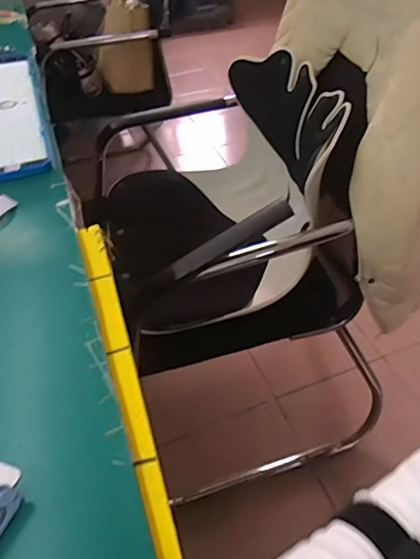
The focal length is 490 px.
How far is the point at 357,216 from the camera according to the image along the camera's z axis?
68.3cm

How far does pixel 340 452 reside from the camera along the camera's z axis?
1.096 metres

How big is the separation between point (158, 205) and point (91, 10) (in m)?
1.365

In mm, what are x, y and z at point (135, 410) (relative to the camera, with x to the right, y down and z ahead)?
(-50, 88, 352)

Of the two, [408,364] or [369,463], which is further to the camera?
[408,364]

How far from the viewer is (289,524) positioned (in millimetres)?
1034

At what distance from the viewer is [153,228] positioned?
1.035 metres

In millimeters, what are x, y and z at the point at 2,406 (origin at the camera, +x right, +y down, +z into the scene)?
(-177, 107, 446)

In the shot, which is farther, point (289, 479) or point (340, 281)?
point (289, 479)

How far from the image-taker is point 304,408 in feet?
3.951

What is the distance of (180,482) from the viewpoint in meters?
1.064

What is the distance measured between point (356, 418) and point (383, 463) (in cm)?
10.3

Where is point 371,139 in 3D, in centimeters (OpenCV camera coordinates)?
(22.6, -19.7, 66.2)

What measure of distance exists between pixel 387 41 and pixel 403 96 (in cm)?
10.0

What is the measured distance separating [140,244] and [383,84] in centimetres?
55.3

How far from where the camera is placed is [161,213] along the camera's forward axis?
105.4cm

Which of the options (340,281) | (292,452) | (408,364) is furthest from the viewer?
(408,364)

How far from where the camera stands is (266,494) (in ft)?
3.500

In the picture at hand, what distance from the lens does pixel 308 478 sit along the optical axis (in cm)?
108.5

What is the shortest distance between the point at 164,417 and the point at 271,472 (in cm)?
25.7

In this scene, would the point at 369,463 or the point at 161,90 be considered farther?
the point at 161,90

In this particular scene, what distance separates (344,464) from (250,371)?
29.8 cm

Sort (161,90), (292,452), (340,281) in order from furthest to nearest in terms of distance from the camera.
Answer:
(161,90) → (292,452) → (340,281)
